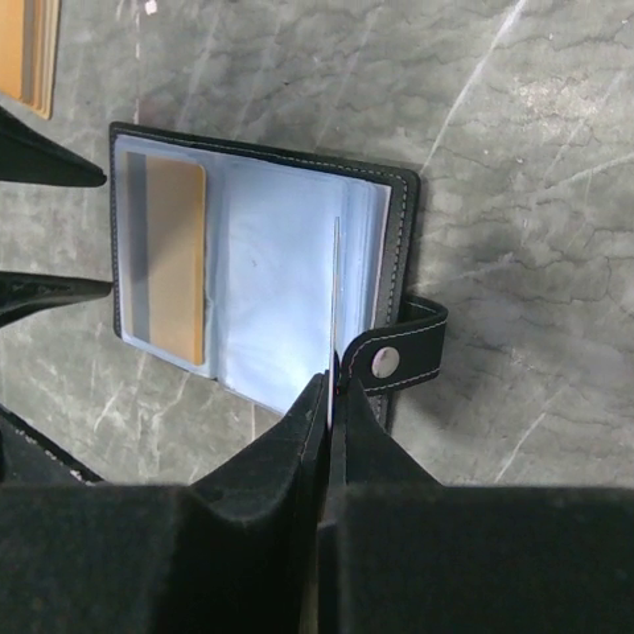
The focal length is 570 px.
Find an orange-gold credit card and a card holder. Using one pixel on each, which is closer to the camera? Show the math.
Orange-gold credit card: pixel (7, 32), depth ≈ 27.5 cm
Card holder: pixel (279, 194), depth ≈ 20.5 cm
Comparison: 20.5 < 27.5
Closer to the camera: card holder
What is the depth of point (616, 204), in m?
0.15
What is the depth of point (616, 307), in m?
0.16
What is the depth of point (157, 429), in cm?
29.7
